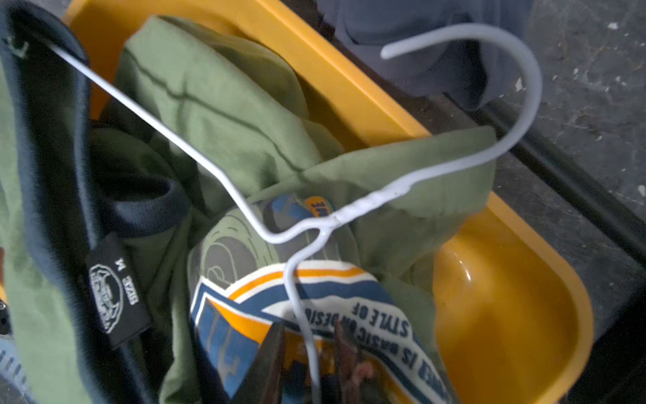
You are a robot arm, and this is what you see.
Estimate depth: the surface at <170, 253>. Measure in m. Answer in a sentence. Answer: Seen from the camera, the surface at <170, 253> lies at a depth of 0.119m.
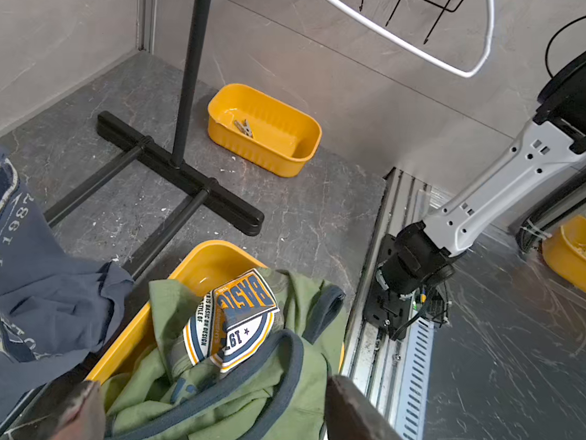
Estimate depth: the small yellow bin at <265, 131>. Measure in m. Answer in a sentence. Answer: Seen from the camera, the small yellow bin at <265, 131> lies at a depth of 0.844m.
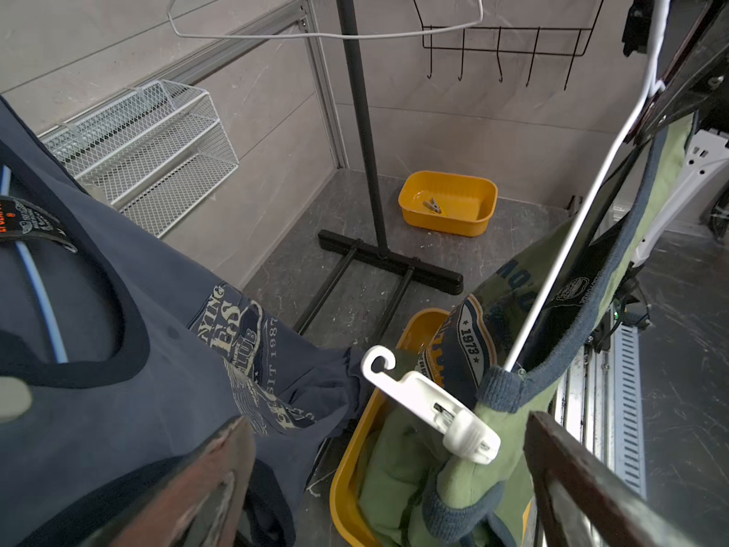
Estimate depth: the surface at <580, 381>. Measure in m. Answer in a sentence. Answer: Seen from the camera, the surface at <580, 381> lies at a depth of 0.529m.
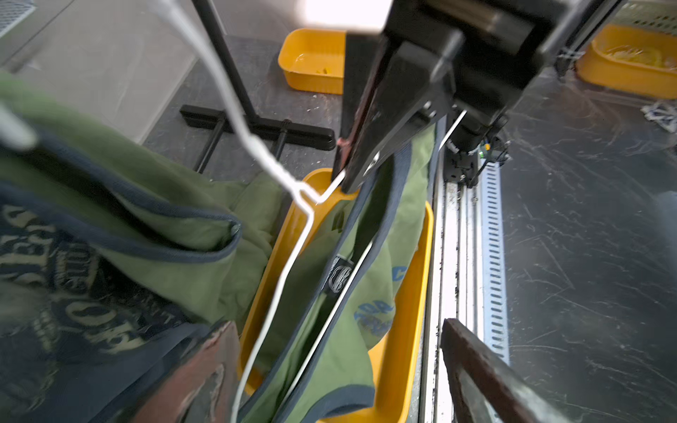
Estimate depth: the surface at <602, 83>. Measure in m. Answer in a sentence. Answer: Seen from the camera, the surface at <602, 83> lies at a depth of 0.597m.
